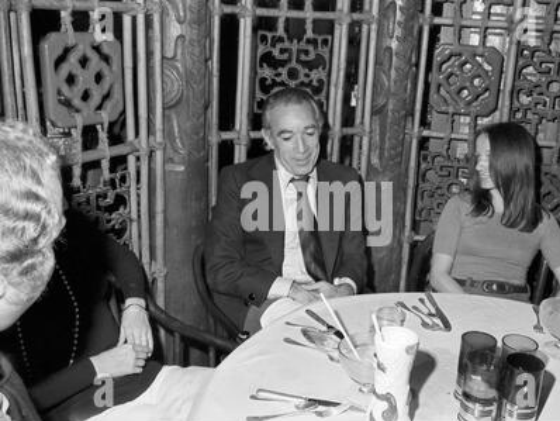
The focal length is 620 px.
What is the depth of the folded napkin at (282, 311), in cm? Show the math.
Edges: (260, 326), (301, 304)
Actual size across the line of sight ≈ 16.9 cm
Size in the image = √((301 - 260)² + (326 - 304)²) = 47 px
Distance from the camera = focal length × actual size / size in the image = 620 × 16.9 / 47 = 222.9 cm
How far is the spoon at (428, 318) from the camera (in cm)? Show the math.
Edges: (411, 308), (445, 327)
Actual size across the line of sight ≈ 11.1 cm
Size in the image = √((445 - 411)² + (327 - 308)²) = 39 px
Distance from the camera = focal length × actual size / size in the image = 620 × 11.1 / 39 = 176.5 cm
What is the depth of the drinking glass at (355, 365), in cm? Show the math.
Edges: (362, 338), (363, 392)
Actual size across the line of sight ≈ 12.4 cm
Size in the image = √((363 - 362)² + (392 - 338)²) = 54 px
Distance from the camera = focal length × actual size / size in the image = 620 × 12.4 / 54 = 142.4 cm
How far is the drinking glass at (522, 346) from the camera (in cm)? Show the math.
Edges: (500, 355), (538, 344)
Actual size across the line of sight ≈ 9.5 cm
Size in the image = √((538 - 500)² + (355 - 344)²) = 40 px
Distance from the camera = focal length × actual size / size in the image = 620 × 9.5 / 40 = 147.2 cm
